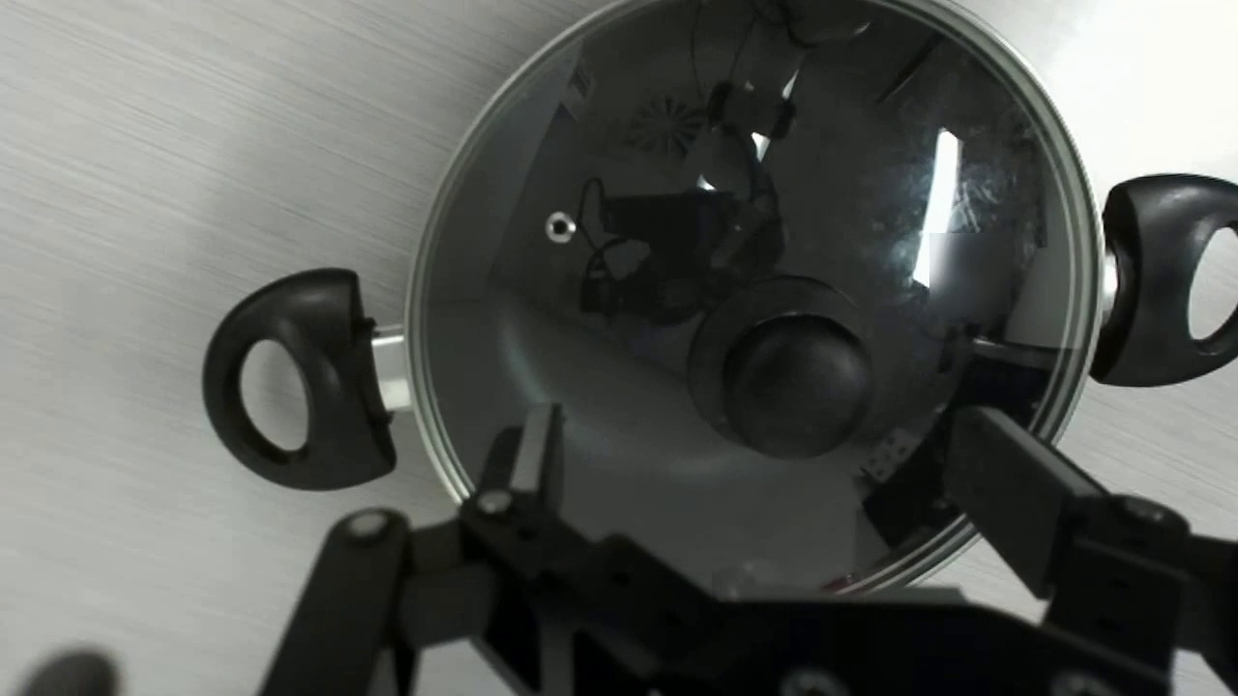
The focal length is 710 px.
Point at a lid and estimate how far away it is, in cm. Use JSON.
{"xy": [758, 259], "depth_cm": 25.6}
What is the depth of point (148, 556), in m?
0.395
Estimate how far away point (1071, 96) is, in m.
0.345
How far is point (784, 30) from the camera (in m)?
0.240
